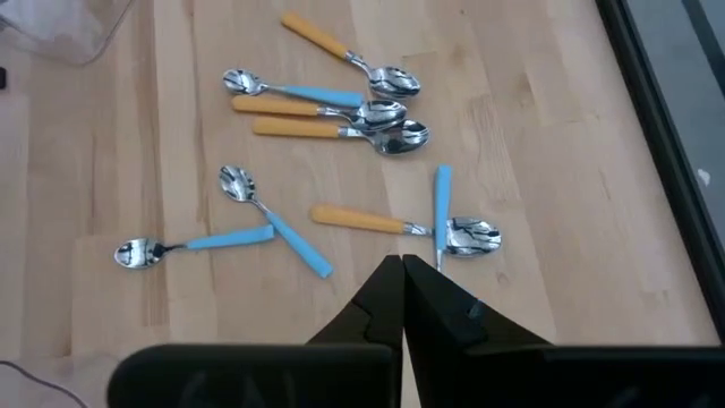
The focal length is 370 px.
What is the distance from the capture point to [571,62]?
0.43m

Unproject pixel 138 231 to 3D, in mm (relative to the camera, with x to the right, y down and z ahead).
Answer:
(-233, 26, 375)

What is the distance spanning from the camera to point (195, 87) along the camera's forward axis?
414mm

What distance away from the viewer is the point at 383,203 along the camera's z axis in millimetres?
386

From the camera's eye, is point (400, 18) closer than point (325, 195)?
No

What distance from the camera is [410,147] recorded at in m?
0.38

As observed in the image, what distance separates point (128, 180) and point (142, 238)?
0.07m

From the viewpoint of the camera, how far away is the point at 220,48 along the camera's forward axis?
42.6 centimetres

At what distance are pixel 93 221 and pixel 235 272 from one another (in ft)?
0.53

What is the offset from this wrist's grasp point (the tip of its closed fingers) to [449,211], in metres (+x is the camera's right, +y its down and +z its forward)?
(0.079, -0.014, 0.275)

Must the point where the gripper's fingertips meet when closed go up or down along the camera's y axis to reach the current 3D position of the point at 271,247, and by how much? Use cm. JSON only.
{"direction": "down", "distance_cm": 2.3}

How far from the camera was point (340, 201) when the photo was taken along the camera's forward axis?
1.266 ft

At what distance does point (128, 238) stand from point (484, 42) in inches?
17.82

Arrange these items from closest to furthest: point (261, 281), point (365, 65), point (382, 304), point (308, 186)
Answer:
point (382, 304)
point (261, 281)
point (308, 186)
point (365, 65)

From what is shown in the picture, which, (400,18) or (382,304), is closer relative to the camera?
(382,304)

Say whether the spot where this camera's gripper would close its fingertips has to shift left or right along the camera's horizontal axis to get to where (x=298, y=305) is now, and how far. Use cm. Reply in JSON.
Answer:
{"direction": "left", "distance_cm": 7.5}

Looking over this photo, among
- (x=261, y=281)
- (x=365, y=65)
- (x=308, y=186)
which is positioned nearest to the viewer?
(x=261, y=281)

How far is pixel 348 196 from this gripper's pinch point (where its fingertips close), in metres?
0.28

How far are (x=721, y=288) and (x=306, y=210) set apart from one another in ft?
1.38

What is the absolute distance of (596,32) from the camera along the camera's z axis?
440 millimetres

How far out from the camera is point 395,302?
7.4 centimetres

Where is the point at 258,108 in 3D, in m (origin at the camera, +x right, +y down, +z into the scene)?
(-0.116, -0.109, 0.402)

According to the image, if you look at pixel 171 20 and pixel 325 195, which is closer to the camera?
pixel 325 195

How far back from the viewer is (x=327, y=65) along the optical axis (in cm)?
42.3

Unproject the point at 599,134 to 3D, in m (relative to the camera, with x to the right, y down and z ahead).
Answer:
(0.266, -0.082, 0.409)

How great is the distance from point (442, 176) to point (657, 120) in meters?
0.25

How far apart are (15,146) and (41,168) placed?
0.04 m
